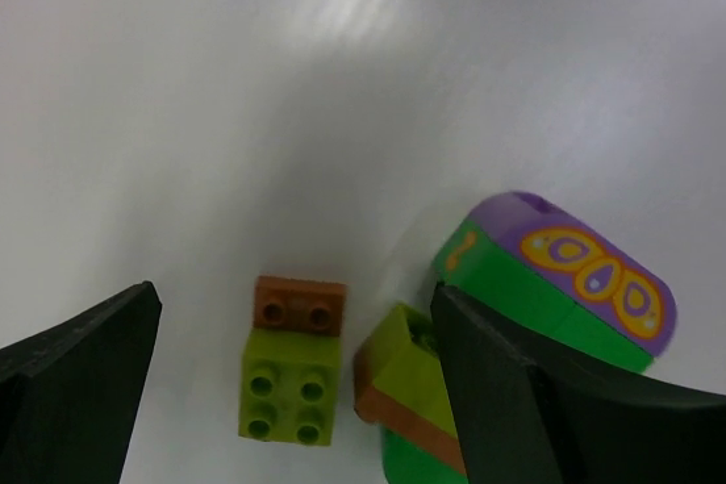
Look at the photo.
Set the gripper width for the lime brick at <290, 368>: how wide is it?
1.2 in.
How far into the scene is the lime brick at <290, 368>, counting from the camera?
6.4 in.
